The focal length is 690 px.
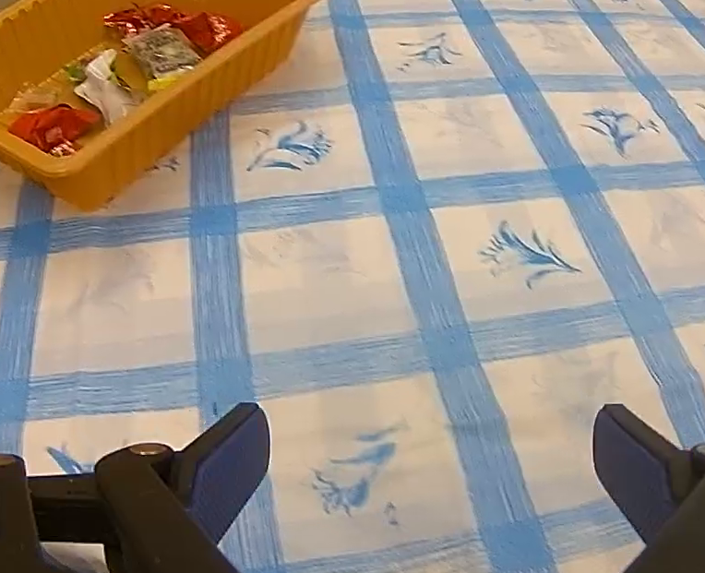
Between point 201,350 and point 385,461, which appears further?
point 201,350

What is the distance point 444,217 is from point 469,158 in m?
0.060

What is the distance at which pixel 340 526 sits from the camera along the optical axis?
0.973ft

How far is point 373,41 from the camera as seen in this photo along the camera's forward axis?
0.546m

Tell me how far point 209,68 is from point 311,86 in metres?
0.114

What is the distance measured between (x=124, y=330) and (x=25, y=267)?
0.087 meters

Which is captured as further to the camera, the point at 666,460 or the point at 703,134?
the point at 703,134

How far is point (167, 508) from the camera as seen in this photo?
0.083 metres

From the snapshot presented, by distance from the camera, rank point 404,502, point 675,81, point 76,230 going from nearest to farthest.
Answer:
point 404,502 < point 76,230 < point 675,81

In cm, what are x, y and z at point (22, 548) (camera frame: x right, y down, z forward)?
(-4.0, 3.1, 7.1)

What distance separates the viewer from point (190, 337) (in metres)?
0.361

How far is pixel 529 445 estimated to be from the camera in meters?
0.323

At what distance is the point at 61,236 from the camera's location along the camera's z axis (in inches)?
15.90

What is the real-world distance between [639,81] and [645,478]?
0.507 m

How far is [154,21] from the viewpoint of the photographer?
1.759 ft

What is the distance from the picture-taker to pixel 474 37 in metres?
0.559

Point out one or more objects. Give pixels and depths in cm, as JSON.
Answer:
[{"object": "bench", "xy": [449, 180], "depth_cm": 44.1}]

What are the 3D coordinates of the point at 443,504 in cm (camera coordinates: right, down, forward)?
(4.0, 10.0, 30.4)
